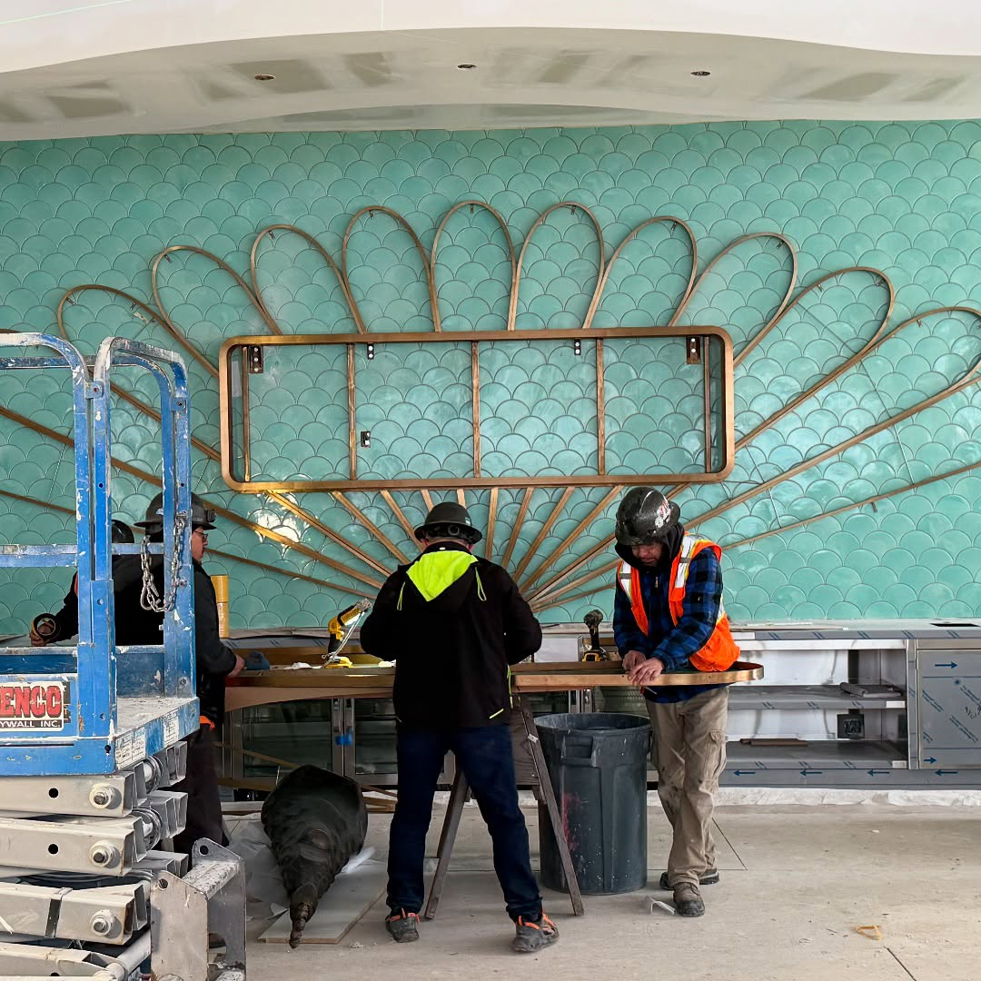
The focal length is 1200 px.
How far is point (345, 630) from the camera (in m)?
4.750
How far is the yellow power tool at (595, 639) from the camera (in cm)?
491.4
